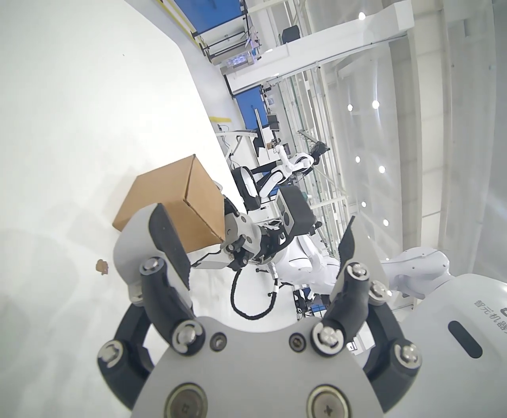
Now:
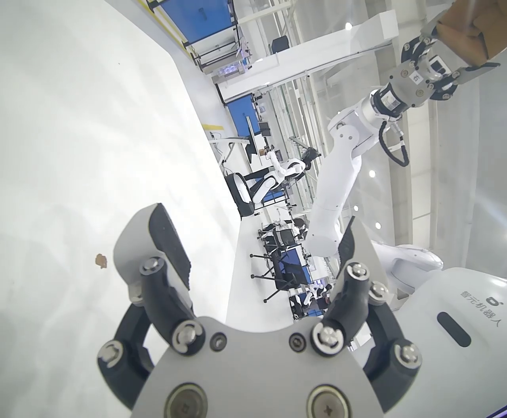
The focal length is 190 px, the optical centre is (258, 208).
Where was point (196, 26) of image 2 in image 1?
[205, 15]
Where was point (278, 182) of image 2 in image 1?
[285, 176]
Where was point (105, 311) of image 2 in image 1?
[105, 321]
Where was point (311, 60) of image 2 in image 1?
[323, 51]
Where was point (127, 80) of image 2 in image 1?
[131, 73]
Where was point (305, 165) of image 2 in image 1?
[313, 160]
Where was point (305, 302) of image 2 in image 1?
[309, 297]
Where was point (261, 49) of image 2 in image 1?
[271, 39]
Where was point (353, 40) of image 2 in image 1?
[366, 30]
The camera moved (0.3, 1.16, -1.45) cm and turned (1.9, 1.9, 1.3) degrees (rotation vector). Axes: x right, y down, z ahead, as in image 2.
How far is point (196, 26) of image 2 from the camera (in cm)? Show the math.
Match in image 1: (205, 15)
Lens distortion: too large to triangulate
Depth: about 302.8 cm
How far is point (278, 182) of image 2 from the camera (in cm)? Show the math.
Match in image 1: (285, 176)
Lens distortion: small
Without the rotation = (285, 176) rotated by (-1.9, -1.9, -1.3) degrees = (278, 182)
Parallax in x = 278 - 278 = 0 px, too small to triangulate
Depth: about 294.7 cm
